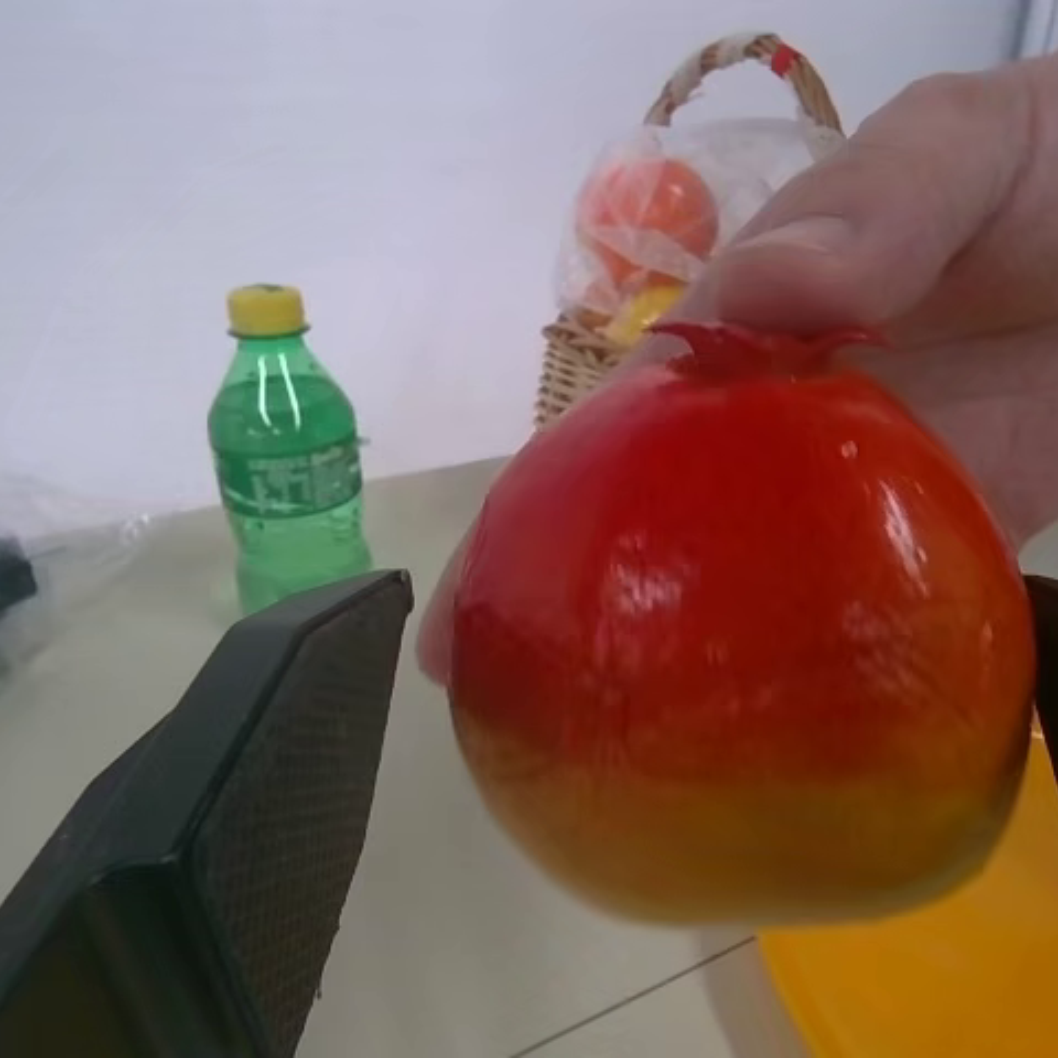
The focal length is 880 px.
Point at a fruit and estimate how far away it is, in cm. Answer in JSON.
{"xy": [741, 640], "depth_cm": 7.8}
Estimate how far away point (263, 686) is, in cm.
7.0
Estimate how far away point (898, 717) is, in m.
0.08
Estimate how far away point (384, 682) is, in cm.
9.8
